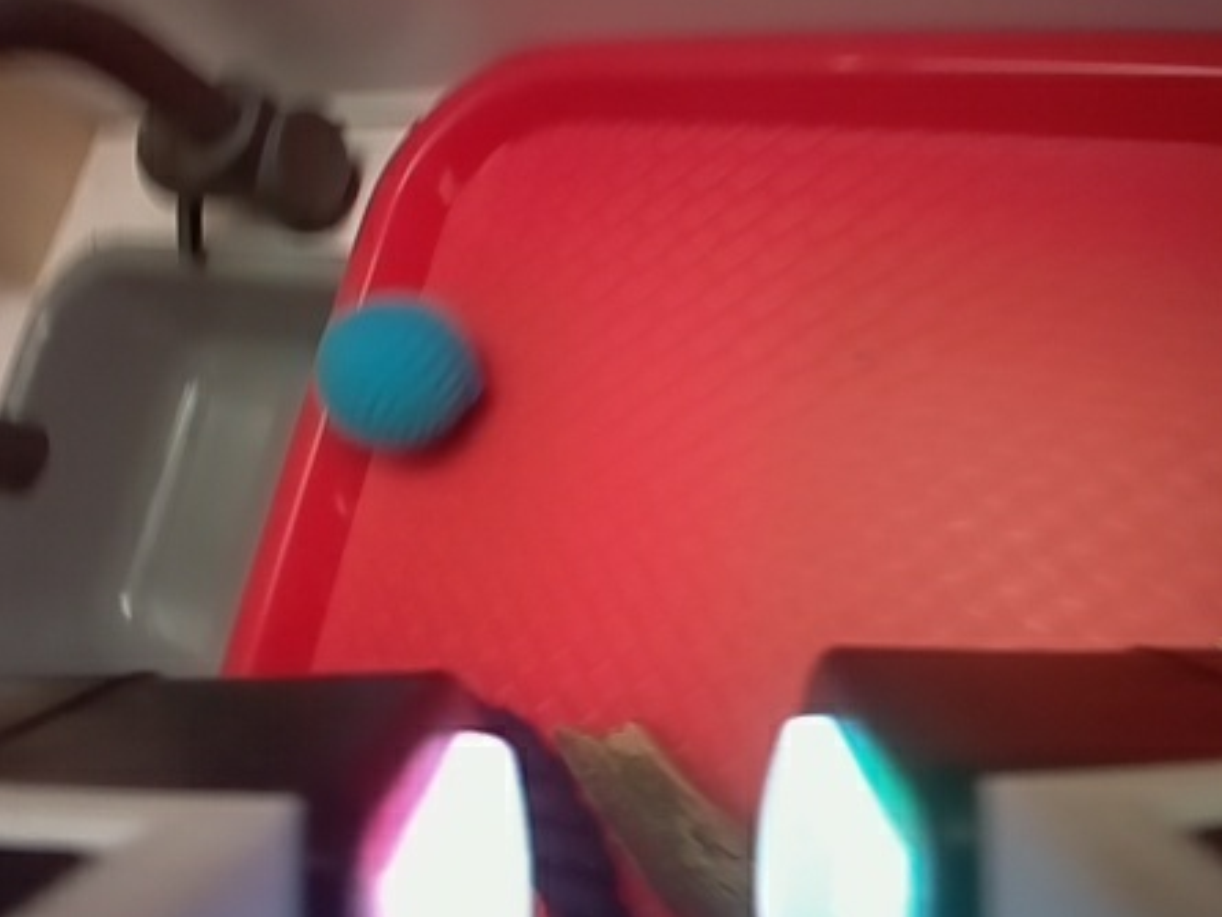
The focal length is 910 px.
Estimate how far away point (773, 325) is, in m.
0.22
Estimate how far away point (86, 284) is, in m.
0.33
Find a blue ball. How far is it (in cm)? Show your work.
Location: (396, 374)
Endpoints: (327, 409), (465, 340)
Apparent span = √((465 - 327)² + (409 - 340)²) = 154 px
Physical span ≈ 4.0 cm
Depth = focal length · physical span / apparent span = 910 · 4.0 / 154 = 23.6 cm
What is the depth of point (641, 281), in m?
0.24
